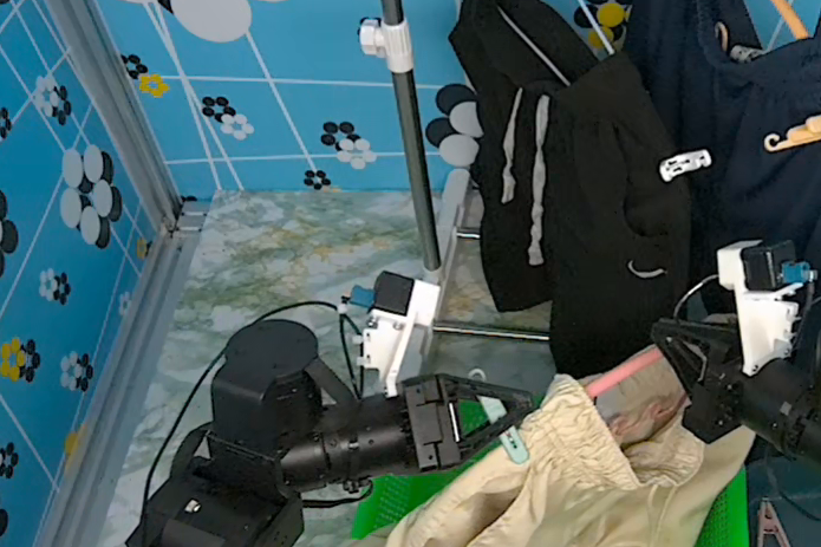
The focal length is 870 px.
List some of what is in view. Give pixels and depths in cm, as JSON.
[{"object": "white metal clothes rack", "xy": [386, 37], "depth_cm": 82.4}]
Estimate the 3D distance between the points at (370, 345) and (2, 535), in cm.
55.5
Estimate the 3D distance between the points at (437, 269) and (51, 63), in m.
0.500
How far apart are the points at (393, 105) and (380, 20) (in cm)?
9.6
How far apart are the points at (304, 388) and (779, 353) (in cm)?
33.5
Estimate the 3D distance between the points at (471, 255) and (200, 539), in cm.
68.9
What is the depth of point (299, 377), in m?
0.536
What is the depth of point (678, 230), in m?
0.748
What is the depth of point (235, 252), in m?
1.184
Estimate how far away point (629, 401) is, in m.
0.825
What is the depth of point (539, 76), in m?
0.865
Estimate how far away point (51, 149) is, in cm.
100.3
